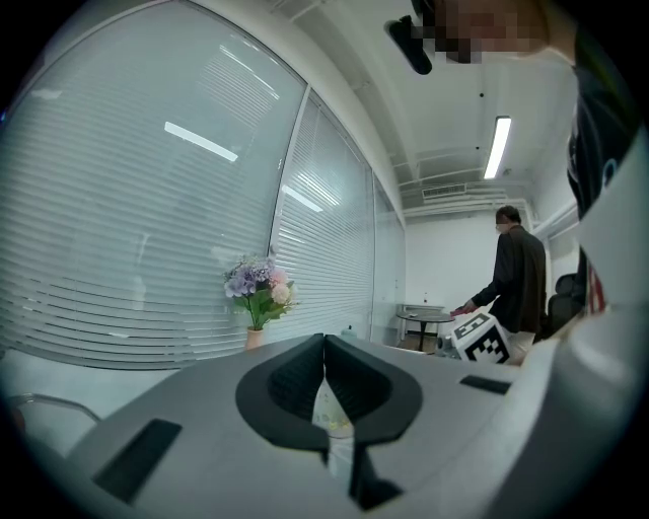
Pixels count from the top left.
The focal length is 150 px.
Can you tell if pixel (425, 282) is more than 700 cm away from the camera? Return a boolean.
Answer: false
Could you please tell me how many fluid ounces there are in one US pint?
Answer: 16 US fluid ounces
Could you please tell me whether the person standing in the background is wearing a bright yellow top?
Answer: No, the top is dark.
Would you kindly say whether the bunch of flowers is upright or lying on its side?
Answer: It's upright.
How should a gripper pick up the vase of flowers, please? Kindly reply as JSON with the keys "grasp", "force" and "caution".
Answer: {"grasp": "around the vase, below the blooms", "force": "gentle but secure", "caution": "keep it level and avoid crushing the petals"}
